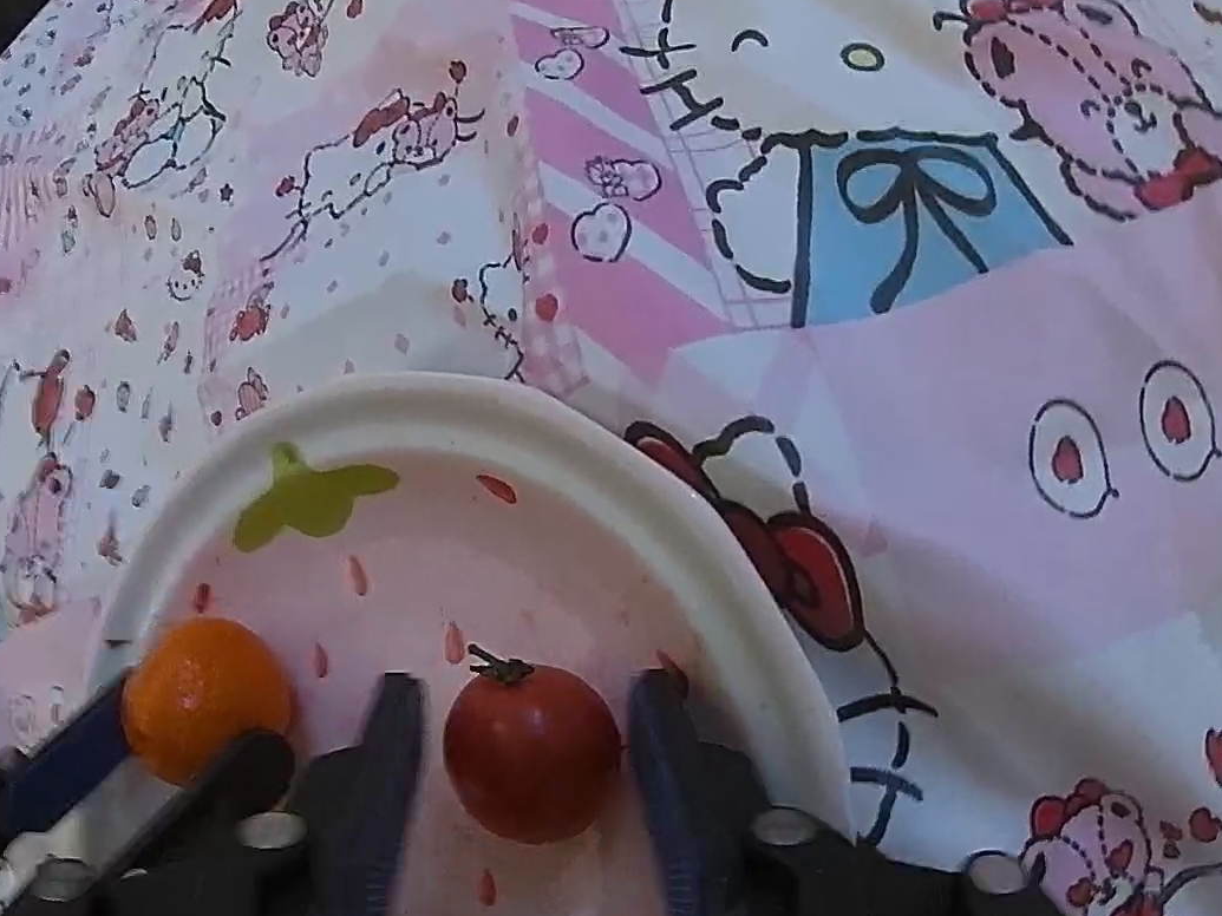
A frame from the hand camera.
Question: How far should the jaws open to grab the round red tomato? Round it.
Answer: approximately 3 cm

